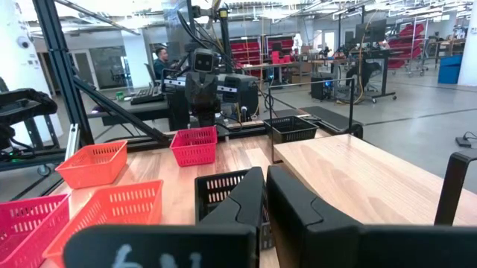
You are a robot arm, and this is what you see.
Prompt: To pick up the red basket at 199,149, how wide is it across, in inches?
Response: 4.4 in.

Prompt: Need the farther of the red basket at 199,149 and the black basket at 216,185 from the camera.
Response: The red basket.

